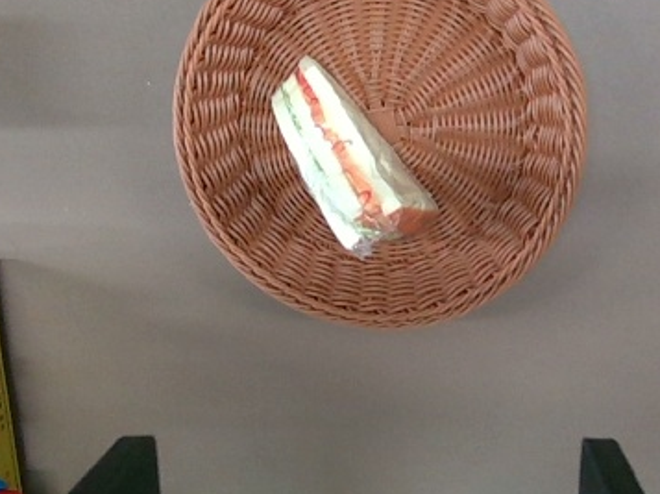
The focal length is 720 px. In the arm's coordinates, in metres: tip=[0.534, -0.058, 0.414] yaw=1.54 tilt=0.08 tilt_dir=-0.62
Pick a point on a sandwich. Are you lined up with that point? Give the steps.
Sandwich: pixel (352, 154)
Going straight down, the gripper lands at: (434, 164)
Error right in the image ≈ -0.050 m
Error up in the image ≈ 0.021 m
Image right, in the arm's axes = (cos(yaw), sin(yaw)) = (cos(1.54), sin(1.54)) = (0.031, 1.000)
Image up, in the arm's axes = (-sin(yaw), cos(yaw)) = (-1.000, 0.031)
Move = error right × image right + error up × image up = -0.050 × (0.031, 1.000) + 0.021 × (-1.000, 0.031) = (-0.023, -0.049) m
Goal = tip + move = (0.534, -0.058) + (-0.023, -0.049) = (0.511, -0.107) m
Length of the move = √((-0.023)² + (-0.049)²) = 0.054 m
Lined up (within 0.02 m)? 0.054 ≥ 0.02, so no
